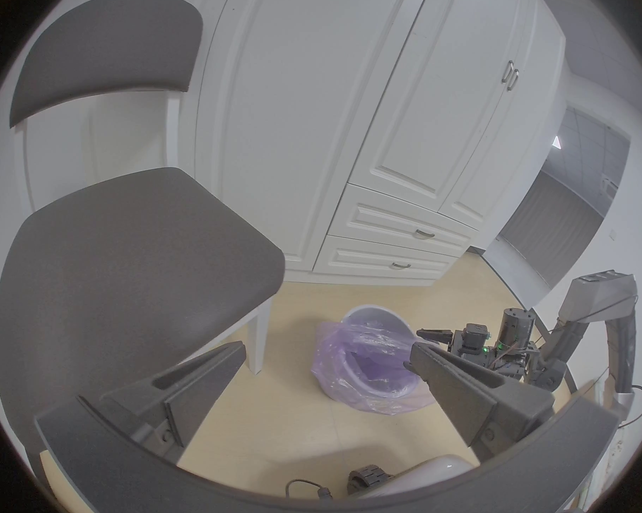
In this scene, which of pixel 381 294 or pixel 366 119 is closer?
pixel 366 119

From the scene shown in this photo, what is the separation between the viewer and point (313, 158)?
425mm

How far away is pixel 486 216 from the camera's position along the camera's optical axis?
0.686 metres

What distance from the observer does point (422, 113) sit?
36.7cm

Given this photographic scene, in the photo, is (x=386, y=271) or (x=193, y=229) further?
(x=386, y=271)

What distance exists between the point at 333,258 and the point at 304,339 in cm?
30.6

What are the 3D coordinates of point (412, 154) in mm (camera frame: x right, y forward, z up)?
(261, 451, 295)

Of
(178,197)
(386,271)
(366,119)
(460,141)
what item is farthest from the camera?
(386,271)

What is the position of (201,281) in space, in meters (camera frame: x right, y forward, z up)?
(-0.102, 0.140, -0.022)

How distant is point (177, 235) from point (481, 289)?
193.2cm

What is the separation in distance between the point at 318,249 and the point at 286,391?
0.457 meters

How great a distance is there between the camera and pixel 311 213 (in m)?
0.535

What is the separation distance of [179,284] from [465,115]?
749 mm

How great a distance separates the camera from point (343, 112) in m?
0.355

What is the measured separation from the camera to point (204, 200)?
0.241 meters

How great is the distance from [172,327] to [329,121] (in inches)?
18.38

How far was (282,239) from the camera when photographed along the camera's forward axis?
1.914ft

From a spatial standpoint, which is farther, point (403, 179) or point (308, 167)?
point (403, 179)

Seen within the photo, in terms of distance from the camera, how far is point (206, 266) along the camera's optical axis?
0.154m

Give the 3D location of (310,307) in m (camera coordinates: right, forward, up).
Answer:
(-0.041, 0.681, -0.194)

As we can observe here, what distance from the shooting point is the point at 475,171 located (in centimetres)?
51.1

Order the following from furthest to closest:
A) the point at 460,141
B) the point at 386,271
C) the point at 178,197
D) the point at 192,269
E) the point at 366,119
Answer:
the point at 386,271 → the point at 460,141 → the point at 366,119 → the point at 178,197 → the point at 192,269

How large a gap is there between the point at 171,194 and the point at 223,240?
5.95 inches
